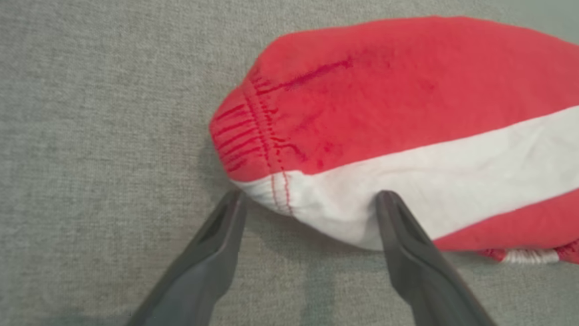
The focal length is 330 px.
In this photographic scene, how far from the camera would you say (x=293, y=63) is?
110 millimetres

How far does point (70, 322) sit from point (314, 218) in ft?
0.250

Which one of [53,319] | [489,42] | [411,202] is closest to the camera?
[53,319]

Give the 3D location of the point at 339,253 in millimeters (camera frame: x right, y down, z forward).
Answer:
(20, 37, 130)

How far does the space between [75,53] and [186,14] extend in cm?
4.7

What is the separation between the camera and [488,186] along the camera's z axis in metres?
0.120

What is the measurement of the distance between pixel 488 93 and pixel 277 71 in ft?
0.297

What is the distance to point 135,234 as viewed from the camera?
0.340 ft

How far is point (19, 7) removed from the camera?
0.378 feet

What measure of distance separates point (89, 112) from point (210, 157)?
42 millimetres

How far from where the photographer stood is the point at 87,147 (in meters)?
0.107

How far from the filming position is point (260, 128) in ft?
0.337

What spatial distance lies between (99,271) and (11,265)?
0.022 m

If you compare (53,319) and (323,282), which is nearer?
(53,319)

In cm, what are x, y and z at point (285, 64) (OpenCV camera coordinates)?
(-0.1, -3.2, 10.9)

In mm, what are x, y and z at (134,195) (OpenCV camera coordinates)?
(-51, 11, 108)

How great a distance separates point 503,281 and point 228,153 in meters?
0.159

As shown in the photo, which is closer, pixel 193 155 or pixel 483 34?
pixel 193 155

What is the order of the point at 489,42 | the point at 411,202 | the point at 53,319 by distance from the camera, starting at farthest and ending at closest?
1. the point at 489,42
2. the point at 411,202
3. the point at 53,319

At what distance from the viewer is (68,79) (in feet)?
0.370

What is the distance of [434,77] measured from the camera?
0.128m

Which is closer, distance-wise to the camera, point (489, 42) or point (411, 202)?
point (411, 202)

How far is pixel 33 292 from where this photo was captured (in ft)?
0.292
